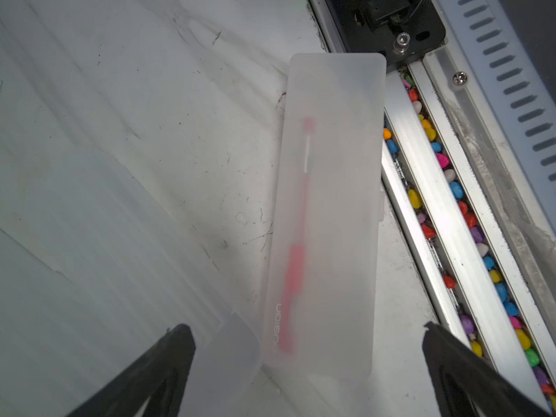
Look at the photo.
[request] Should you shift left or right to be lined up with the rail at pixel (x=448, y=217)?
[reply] Right.
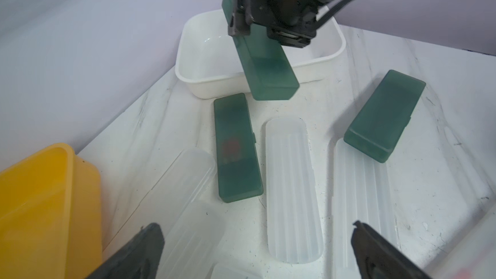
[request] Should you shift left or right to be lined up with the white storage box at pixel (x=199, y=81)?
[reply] Left.
